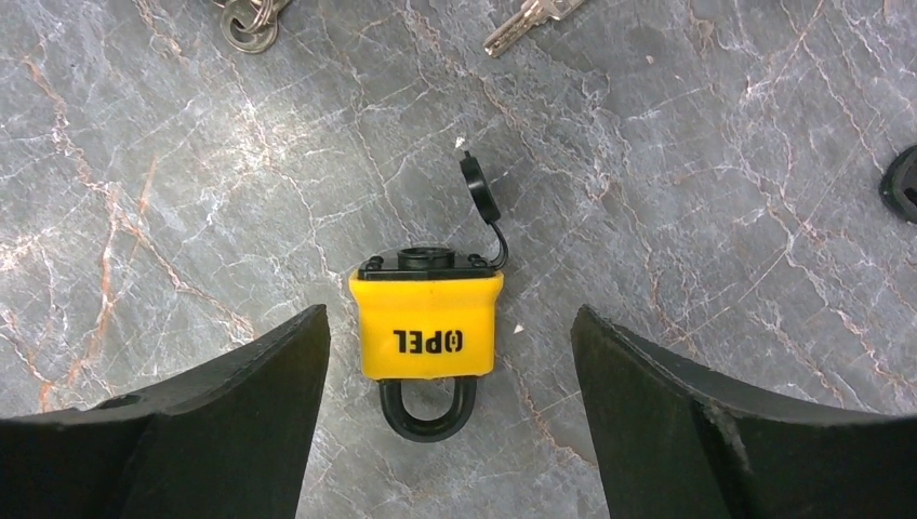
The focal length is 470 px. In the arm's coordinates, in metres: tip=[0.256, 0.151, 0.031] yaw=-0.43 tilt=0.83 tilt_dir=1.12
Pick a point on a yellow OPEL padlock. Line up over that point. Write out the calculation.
Yellow OPEL padlock: at (425, 292)
Where the gripper would land: (451, 313)
Error right in the picture ≈ -0.008 m
Error up in the picture ≈ 0.007 m
Picture right, in the arm's axes = (cos(yaw), sin(yaw)) = (cos(-0.43), sin(-0.43)) = (0.909, -0.417)
Picture up, in the arm's axes = (-sin(yaw), cos(yaw)) = (0.417, 0.909)
Move = error right × picture right + error up × picture up = -0.008 × (0.909, -0.417) + 0.007 × (0.417, 0.909) = (-0.004, 0.010) m
New position = tip + move = (0.256, 0.151) + (-0.004, 0.010) = (0.252, 0.161) m
Distance to move = √((-0.004)² + 0.010²) = 0.011 m
Lined up before moving (within 0.02 m)? 0.011 < 0.02, so yes
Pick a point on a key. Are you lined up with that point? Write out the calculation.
Key: at (250, 27)
Where the gripper would land: (451, 313)
Error right in the picture ≈ -0.072 m
Error up in the picture ≈ 0.100 m
Picture right, in the arm's axes = (cos(yaw), sin(yaw)) = (cos(-0.43), sin(-0.43)) = (0.909, -0.417)
Picture up, in the arm's axes = (-sin(yaw), cos(yaw)) = (0.417, 0.909)
Move = error right × picture right + error up × picture up = -0.072 × (0.909, -0.417) + 0.100 × (0.417, 0.909) = (-0.024, 0.121) m
New position = tip + move = (0.256, 0.151) + (-0.024, 0.121) = (0.232, 0.272) m
Distance to move = √((-0.024)² + 0.121²) = 0.123 m
Lined up (within 0.02 m)? 0.123 ≥ 0.02, so no
